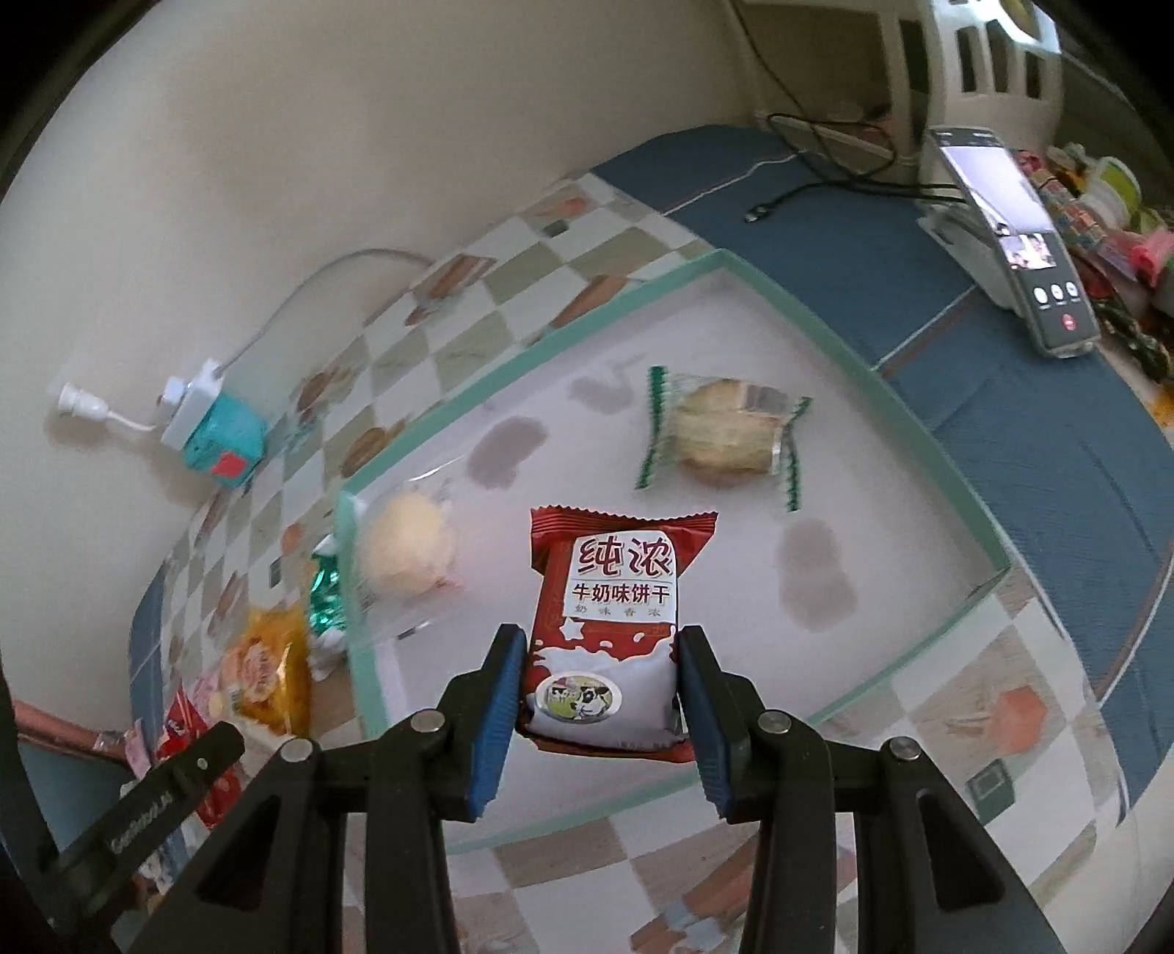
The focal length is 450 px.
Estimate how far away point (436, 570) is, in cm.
22.1
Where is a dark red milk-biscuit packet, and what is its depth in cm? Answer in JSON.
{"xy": [601, 667], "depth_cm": 10.7}
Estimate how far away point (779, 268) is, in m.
0.25
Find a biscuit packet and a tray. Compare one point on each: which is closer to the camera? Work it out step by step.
Biscuit packet: pixel (727, 428), depth ~ 19.1 cm
Tray: pixel (556, 425), depth ~ 25.5 cm
Comparison: 19.1 < 25.5
Closer: biscuit packet
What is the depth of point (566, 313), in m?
0.29
